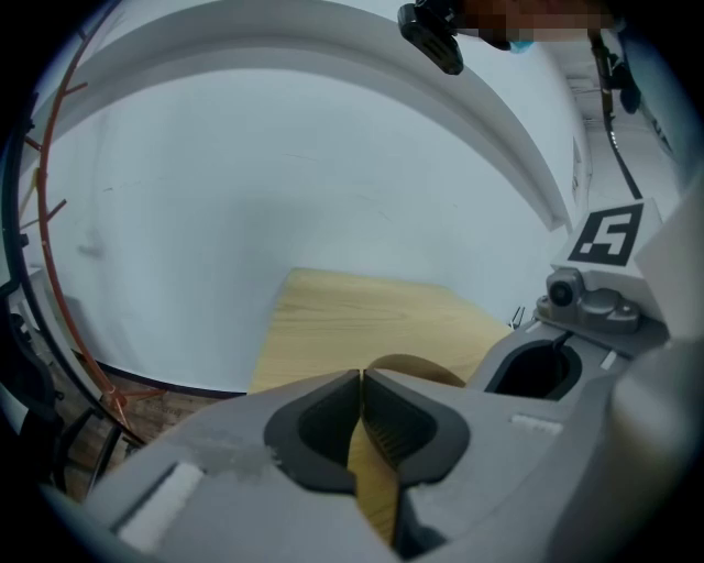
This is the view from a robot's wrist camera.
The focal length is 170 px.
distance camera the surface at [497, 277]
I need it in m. Approximately 0.759 meters.
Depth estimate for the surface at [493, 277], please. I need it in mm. Approximately 745 millimeters.
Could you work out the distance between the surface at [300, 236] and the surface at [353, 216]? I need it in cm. Approximately 16.1 centimeters.
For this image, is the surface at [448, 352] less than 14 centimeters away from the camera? No.
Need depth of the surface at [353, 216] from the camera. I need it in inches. Approximately 18.0 inches.
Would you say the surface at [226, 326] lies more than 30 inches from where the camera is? No.
